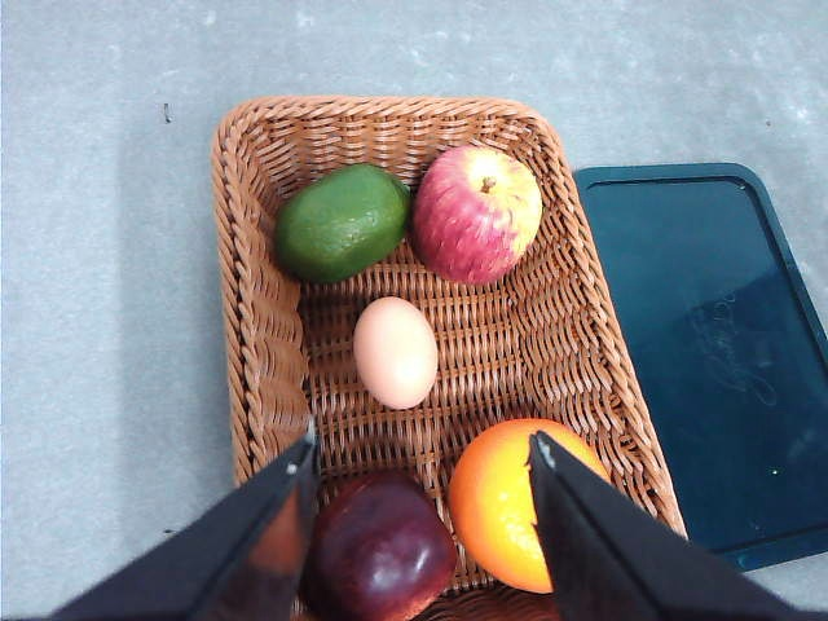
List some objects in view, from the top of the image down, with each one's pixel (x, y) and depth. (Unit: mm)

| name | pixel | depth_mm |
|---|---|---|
| red yellow apple | [478, 211] | 301 |
| green avocado | [349, 219] | 302 |
| dark blue tray | [723, 334] | 398 |
| brown wicker basket | [545, 339] | 341 |
| brown egg | [395, 347] | 297 |
| orange fruit | [490, 500] | 264 |
| dark purple fruit | [382, 550] | 241 |

